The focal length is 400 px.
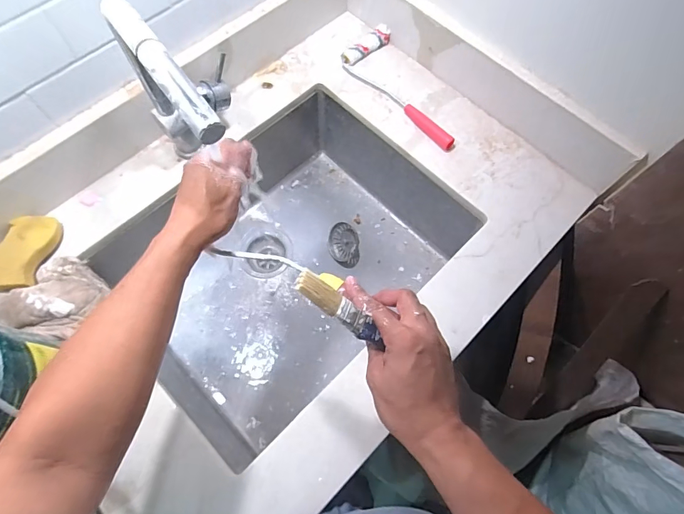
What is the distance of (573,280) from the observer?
2.423 ft

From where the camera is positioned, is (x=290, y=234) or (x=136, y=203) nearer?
(x=136, y=203)

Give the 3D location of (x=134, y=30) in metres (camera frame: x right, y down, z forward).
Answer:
(-0.213, -0.233, 0.412)

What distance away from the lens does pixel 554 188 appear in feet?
2.25

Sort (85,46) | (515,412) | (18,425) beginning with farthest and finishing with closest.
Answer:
1. (515,412)
2. (85,46)
3. (18,425)

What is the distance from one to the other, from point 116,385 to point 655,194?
2.239 feet

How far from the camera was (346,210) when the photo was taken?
2.997 feet

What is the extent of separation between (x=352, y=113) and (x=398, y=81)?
0.360 ft

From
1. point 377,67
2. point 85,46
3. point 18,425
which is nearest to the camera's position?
point 18,425

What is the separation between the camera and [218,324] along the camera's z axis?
810 millimetres

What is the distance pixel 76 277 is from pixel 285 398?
1.340ft

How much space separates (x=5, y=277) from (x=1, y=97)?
256 mm

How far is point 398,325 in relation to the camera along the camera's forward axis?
14.35 inches

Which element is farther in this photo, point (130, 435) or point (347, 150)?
point (347, 150)

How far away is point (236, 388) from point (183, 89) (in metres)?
0.57

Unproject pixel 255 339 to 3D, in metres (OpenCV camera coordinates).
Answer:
(-0.173, 0.166, 0.804)

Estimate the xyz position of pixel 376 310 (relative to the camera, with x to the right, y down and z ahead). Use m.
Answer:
(0.033, 0.051, 0.383)

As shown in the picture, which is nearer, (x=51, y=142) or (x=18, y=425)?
(x=18, y=425)

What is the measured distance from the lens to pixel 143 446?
0.52m

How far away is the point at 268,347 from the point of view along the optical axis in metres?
0.80

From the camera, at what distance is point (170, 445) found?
529 mm

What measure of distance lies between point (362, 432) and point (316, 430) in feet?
0.21

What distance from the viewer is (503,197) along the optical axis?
68.1 cm
